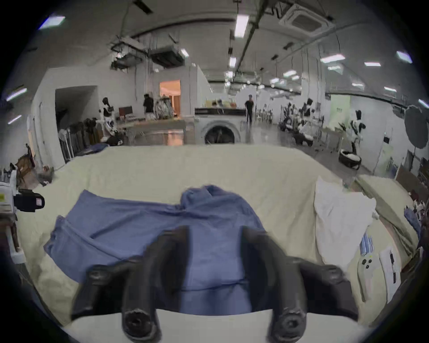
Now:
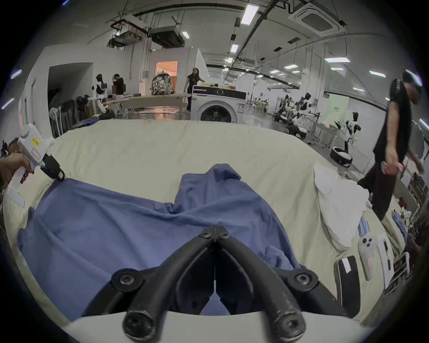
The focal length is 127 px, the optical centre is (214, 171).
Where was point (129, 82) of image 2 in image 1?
[135, 104]
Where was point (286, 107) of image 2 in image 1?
[290, 116]
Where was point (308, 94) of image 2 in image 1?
[309, 100]
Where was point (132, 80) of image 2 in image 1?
[137, 101]
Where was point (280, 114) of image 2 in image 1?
[285, 123]
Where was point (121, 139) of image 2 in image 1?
[126, 170]
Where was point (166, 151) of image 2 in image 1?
[167, 184]
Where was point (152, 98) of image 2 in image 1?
[156, 122]
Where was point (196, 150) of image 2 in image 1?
[194, 181]
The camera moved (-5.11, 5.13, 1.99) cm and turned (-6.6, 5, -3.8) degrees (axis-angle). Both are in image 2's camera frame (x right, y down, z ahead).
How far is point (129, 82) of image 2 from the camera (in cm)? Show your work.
Same point in image 1: (135, 104)
Lens distortion: too large to triangulate
Depth by eye ≈ 402.0 cm
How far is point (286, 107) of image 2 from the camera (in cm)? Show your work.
Same point in image 1: (290, 116)
Lens distortion: too large to triangulate
Depth by eye ≈ 537.9 cm
